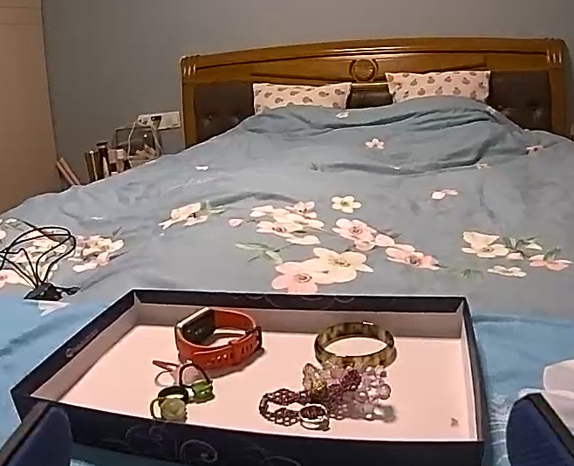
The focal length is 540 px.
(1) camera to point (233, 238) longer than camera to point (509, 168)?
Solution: nope
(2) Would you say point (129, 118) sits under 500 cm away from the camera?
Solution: yep
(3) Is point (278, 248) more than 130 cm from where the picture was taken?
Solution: nope
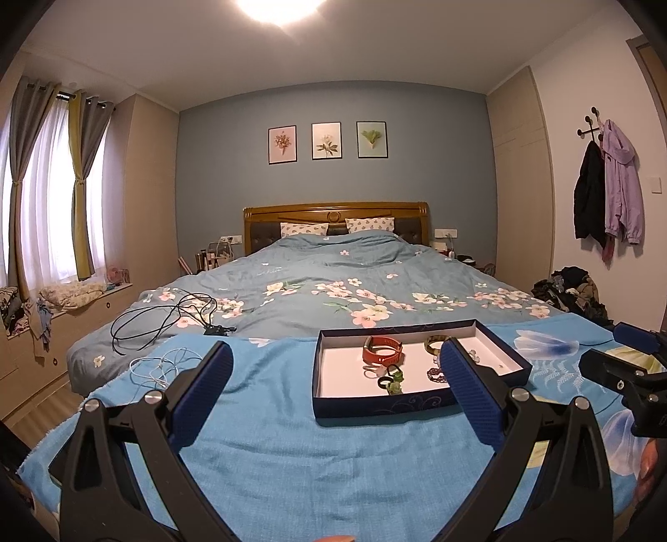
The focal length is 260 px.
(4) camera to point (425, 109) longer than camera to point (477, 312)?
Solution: yep
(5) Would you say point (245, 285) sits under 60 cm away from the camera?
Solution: nope
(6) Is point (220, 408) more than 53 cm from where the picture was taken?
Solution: nope
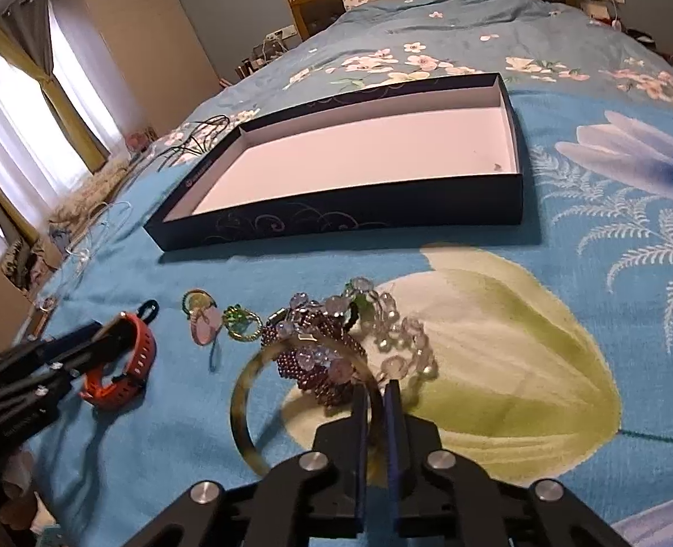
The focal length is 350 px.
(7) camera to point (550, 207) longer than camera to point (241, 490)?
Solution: yep
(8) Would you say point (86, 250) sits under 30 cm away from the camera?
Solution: nope
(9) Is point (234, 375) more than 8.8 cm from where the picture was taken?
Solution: yep
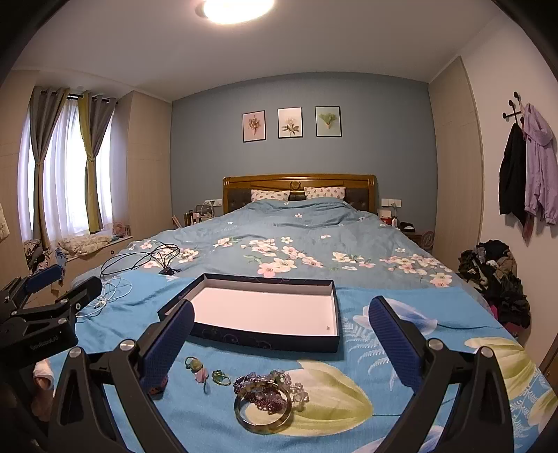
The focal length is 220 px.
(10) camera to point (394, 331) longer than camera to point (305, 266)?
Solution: nope
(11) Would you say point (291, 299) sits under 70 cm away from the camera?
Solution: yep
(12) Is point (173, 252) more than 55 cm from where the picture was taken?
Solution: yep
